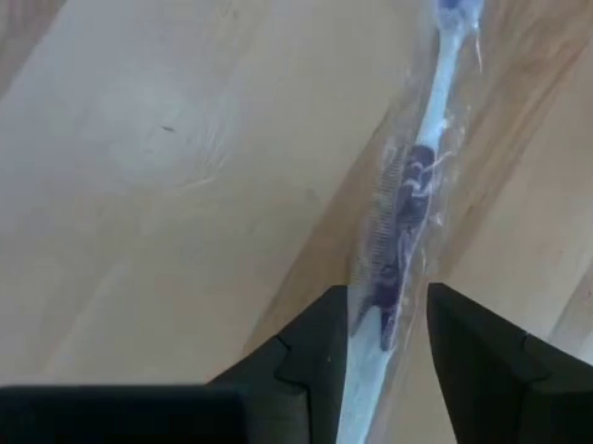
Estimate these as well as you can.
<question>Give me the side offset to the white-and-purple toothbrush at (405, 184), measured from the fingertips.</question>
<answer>Right 5mm.</answer>
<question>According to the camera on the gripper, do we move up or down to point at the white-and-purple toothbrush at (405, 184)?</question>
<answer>Up.</answer>
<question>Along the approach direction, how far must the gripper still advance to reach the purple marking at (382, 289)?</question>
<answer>Approx. 12mm.</answer>
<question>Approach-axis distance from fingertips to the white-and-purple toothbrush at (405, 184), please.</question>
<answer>Approx. 23mm.</answer>
